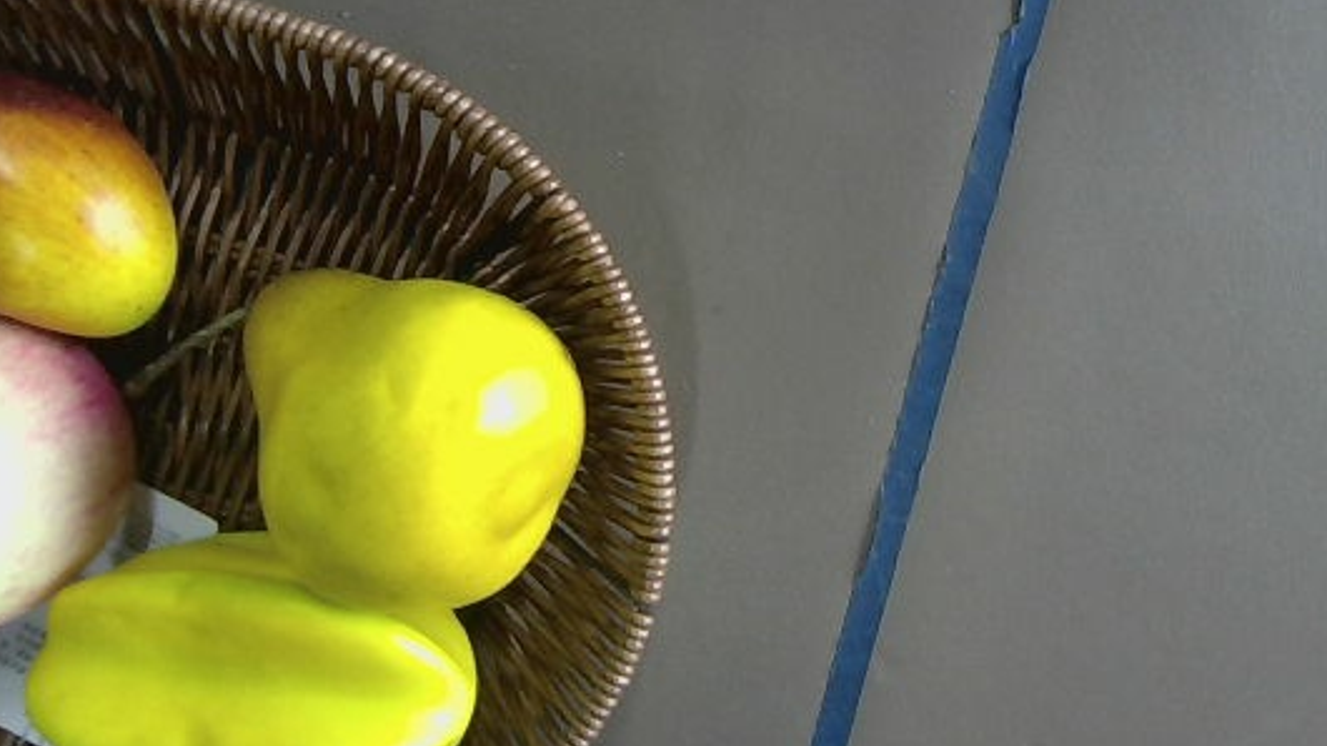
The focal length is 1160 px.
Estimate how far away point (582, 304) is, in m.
0.28
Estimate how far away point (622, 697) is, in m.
0.34
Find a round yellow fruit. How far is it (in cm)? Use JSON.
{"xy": [421, 406], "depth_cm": 24.9}
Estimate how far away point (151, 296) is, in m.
0.28
